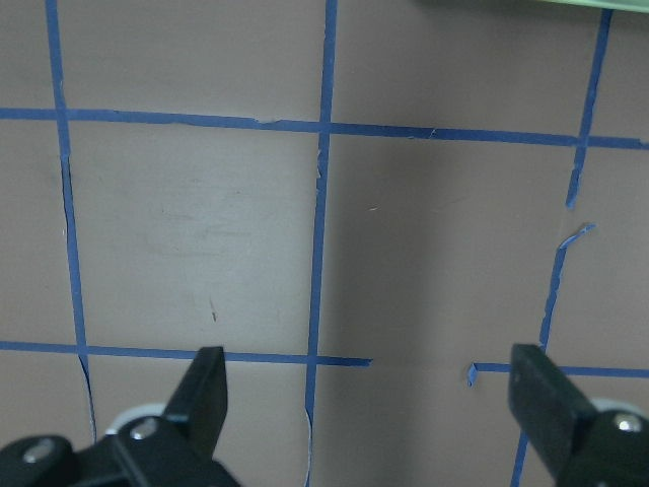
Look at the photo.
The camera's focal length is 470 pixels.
How far does the spot at pixel x=227, y=464 lie from the point of view of this shot? Use centimetres. Digits only.
53.0

Guess how far the spot at pixel x=463, y=201 is from the lens. Use centimetres. Digits only.
45.2

Distance of the spot at pixel x=628, y=86 from the lens? Use centimetres. Digits only.
42.4

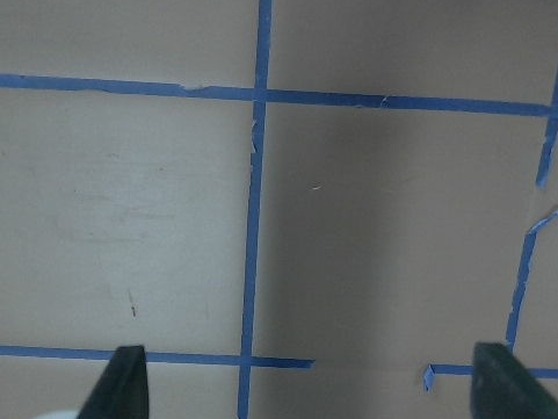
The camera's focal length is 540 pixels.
How far does the spot at pixel x=454, y=219 lie from the point of view of this shot? Use centimetres. Digits only.
46.4

Guess how far the spot at pixel x=553, y=406 is from the lens. Use centimetres. Digits only.
10.9

Distance of the spot at pixel x=181, y=173 from the lens? Use centimetres. Digits only.
44.6

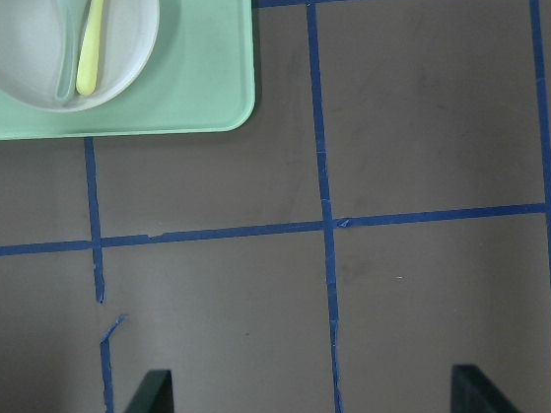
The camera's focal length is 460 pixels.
How far does the spot at pixel x=127, y=95 lie from the point of view of this shot? Use centimetres. Digits only.
48.1

Guess how far the spot at pixel x=533, y=243 is from the lens. Use centimetres. Digits only.
48.9

Distance of the spot at pixel x=531, y=296 from the lens? Use centimetres. Digits only.
48.9

